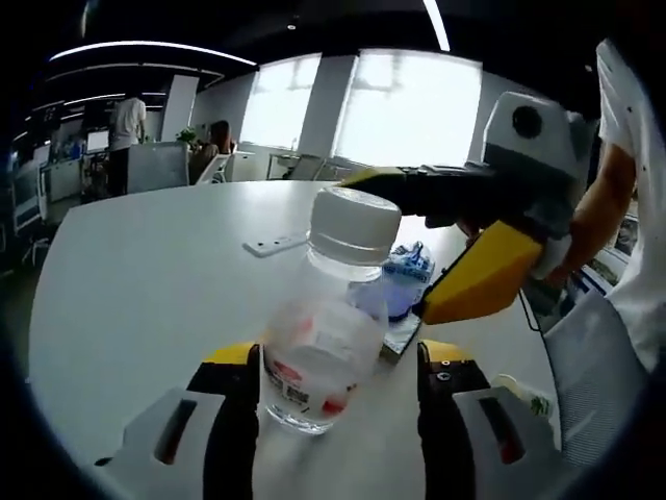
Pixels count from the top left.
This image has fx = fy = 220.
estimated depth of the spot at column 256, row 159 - 3.13 m.
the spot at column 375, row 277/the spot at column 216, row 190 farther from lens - The spot at column 216, row 190.
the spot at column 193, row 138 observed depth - 2.37 m.
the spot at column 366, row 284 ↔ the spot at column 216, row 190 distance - 0.82 m.
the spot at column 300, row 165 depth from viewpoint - 1.65 m.
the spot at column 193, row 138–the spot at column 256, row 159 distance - 1.13 m.
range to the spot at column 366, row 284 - 0.08 m.
